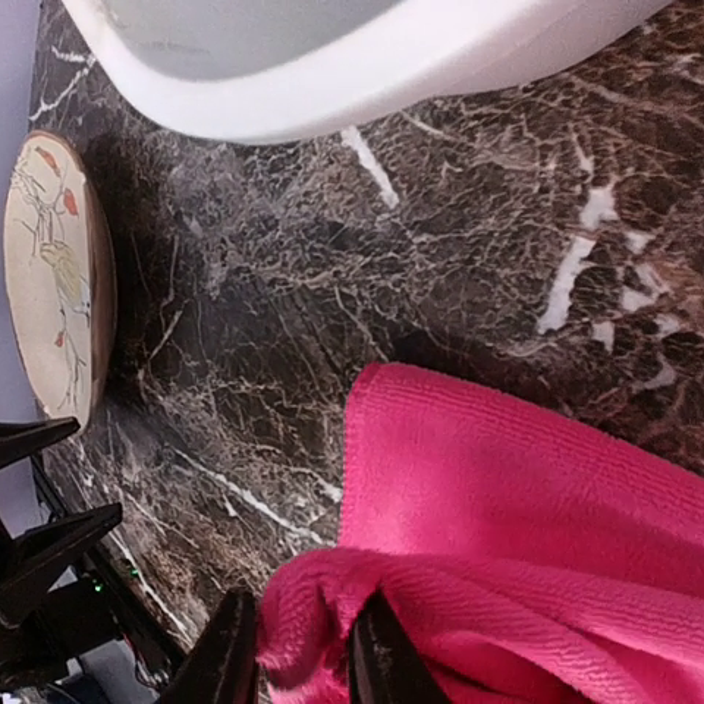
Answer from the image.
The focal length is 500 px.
Would the centre of the photo get closer to the pink cloth at (654,609) if the pink cloth at (654,609) were nudged slightly leftward?
A) yes
B) no
Answer: A) yes
Which thirds line would the pink cloth at (654,609) have to cross the centre of the frame to reach: left or right?
A) right
B) left
Answer: B) left
